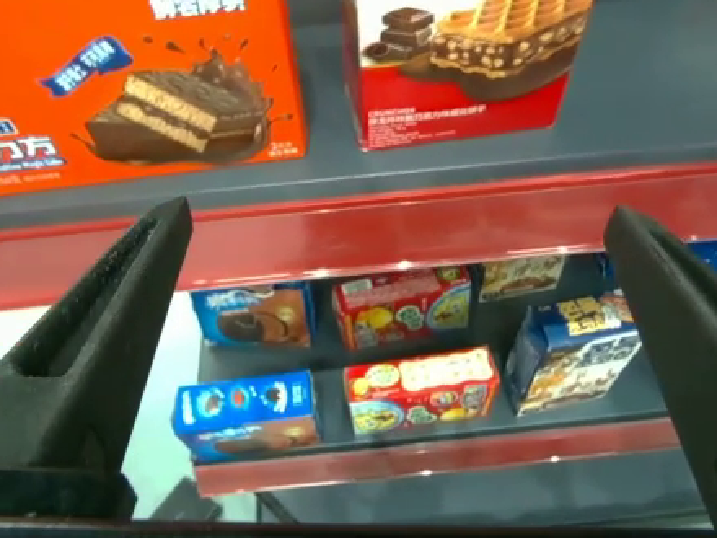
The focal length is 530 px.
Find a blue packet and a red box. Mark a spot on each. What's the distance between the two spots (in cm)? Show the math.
Blue packet: at (245, 416), depth ≈ 50.6 cm
Red box: at (426, 390), depth ≈ 51.9 cm
Offset across the image ≈ 17.6 cm
Depth offset = 51.9 - 50.6 = 1.3 cm
Distance = √(offset across the image² + depth offset²) = √(17.6² + 1.3²) = 17.6 cm
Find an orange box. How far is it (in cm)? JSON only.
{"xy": [52, 67], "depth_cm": 20.7}
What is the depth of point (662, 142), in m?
0.25
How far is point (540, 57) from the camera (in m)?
0.23
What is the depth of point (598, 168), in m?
0.25
